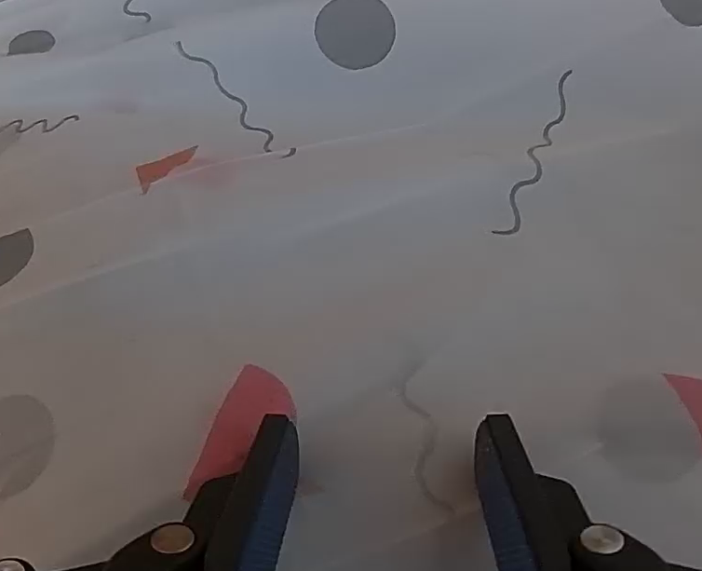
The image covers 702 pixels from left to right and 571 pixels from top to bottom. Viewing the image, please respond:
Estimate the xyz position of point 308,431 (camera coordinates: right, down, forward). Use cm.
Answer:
(-1.0, 3.3, 12.8)

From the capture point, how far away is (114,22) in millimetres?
262

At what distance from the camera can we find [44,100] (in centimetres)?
24.1

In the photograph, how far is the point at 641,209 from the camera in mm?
171

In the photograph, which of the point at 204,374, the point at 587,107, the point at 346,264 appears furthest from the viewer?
the point at 587,107

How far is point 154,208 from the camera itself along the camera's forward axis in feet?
0.60

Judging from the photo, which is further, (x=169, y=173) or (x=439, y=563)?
(x=169, y=173)

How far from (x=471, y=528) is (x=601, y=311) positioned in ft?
0.23

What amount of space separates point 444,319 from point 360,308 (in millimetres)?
22

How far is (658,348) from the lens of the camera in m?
0.14

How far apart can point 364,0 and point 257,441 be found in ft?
0.54

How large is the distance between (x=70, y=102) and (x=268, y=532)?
22.9 centimetres

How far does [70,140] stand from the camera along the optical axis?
8.60 inches

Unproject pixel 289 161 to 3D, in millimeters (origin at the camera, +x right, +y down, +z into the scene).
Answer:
(-22, -43, 194)

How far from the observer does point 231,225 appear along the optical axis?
0.17m

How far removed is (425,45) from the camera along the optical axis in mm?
199

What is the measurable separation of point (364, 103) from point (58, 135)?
0.14 meters

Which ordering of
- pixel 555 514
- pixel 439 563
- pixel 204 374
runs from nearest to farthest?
pixel 555 514 < pixel 439 563 < pixel 204 374

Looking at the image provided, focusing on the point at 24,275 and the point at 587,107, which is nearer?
the point at 24,275

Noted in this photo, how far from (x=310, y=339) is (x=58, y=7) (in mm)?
256

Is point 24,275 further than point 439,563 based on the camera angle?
Yes

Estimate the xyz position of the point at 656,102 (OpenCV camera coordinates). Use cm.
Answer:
(11.7, -7.0, 19.0)

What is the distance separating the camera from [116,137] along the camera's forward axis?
21.6 cm
